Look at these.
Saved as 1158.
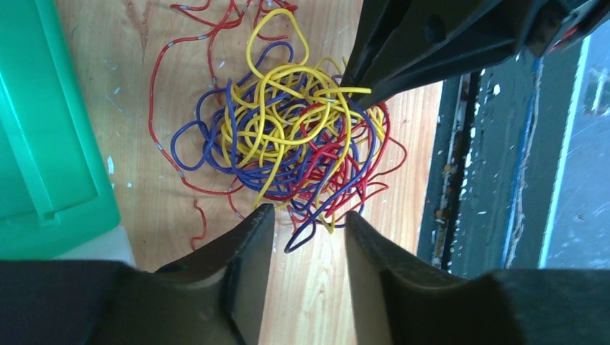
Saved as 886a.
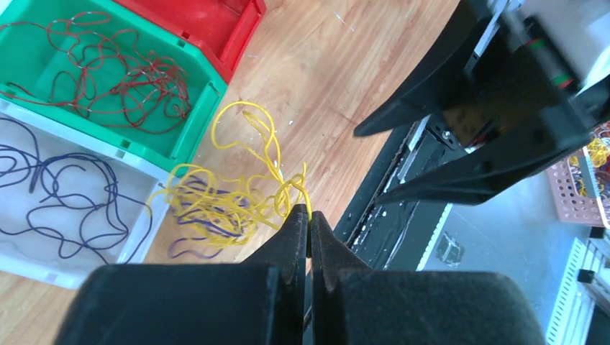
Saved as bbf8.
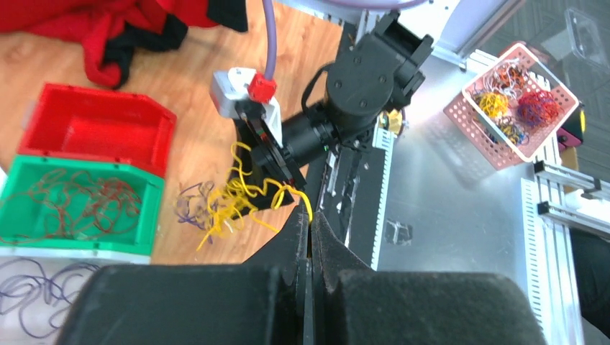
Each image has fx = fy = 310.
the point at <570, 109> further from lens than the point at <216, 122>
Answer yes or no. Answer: yes
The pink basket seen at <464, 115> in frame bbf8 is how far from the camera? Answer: Looks like 700mm.
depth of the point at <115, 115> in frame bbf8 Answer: Close to 519mm.
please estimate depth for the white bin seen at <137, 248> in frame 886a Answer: It's about 294mm away.
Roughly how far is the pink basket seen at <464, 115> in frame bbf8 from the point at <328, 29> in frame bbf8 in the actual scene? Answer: I'd say 382mm.
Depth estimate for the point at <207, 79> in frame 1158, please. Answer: Somewhere near 170mm.
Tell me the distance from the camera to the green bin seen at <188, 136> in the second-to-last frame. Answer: It's roughly 333mm from the lens.
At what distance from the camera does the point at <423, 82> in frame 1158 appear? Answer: Roughly 147mm.
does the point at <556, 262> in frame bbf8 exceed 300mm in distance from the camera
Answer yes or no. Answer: yes
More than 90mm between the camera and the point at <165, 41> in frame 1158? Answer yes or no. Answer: yes
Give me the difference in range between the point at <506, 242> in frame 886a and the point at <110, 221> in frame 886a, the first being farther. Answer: Something like 255mm.
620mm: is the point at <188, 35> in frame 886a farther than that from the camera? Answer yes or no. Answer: no
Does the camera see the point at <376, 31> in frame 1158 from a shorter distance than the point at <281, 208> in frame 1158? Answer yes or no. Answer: yes
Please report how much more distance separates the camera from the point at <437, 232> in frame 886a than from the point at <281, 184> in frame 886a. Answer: 110mm more distance.
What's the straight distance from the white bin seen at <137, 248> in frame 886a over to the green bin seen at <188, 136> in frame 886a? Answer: It comes to 123mm.
